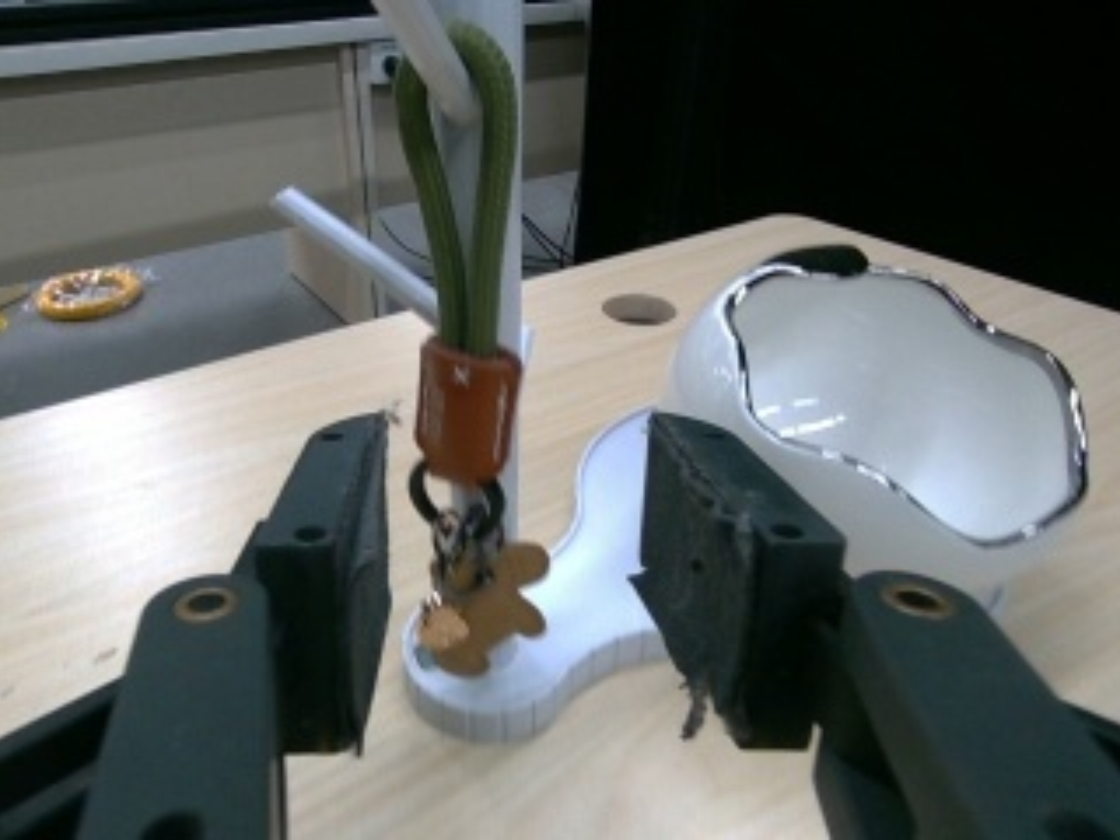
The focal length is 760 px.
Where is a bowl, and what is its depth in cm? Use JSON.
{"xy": [904, 407], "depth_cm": 29.7}
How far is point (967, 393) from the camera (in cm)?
28.1
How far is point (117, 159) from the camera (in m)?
1.433
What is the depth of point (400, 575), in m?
0.307
